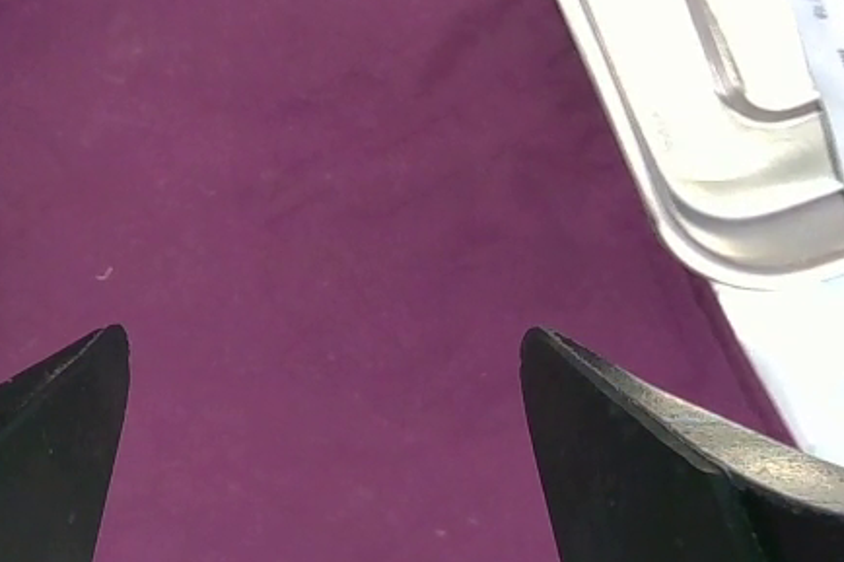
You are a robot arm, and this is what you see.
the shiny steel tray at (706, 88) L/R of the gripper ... Right
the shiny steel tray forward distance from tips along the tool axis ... 10 centimetres
